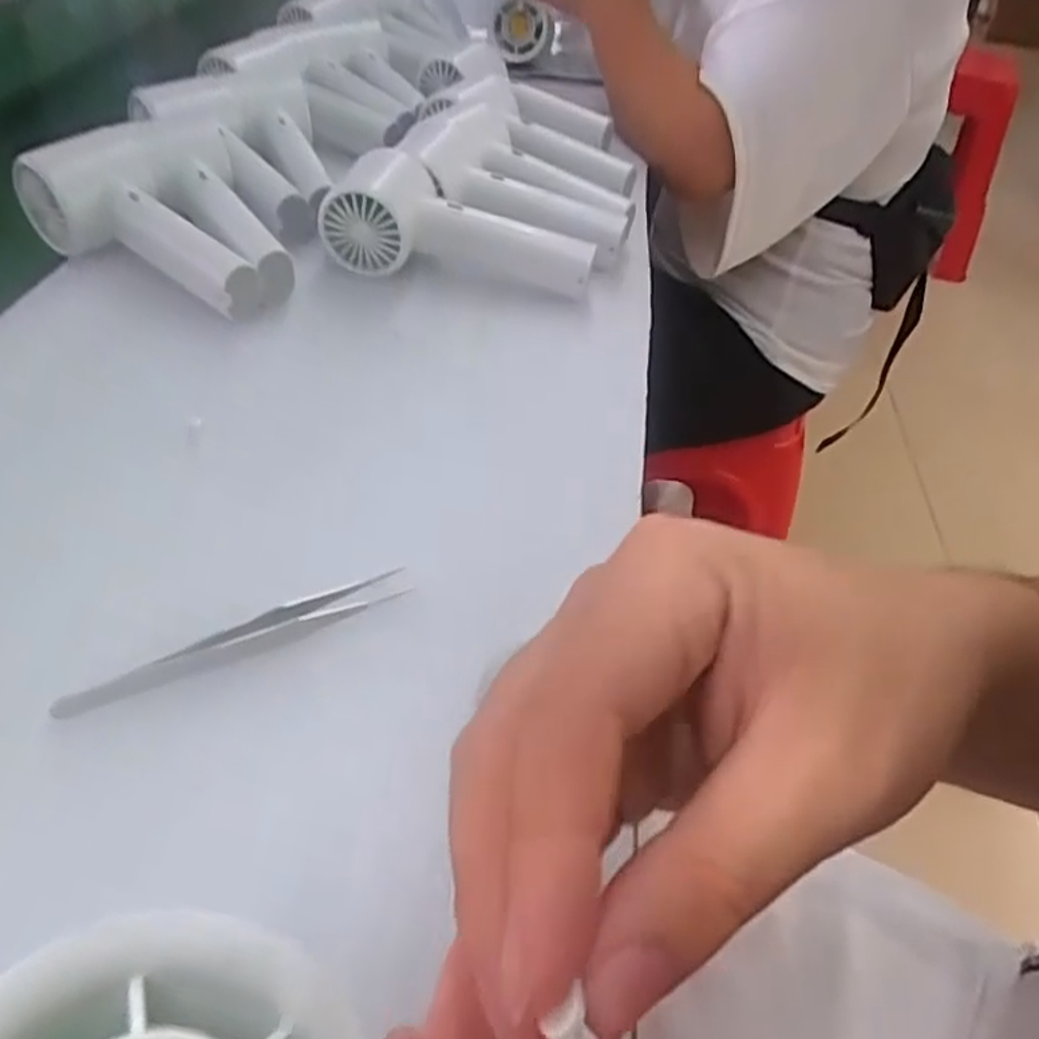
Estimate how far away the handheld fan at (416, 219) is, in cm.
50.6
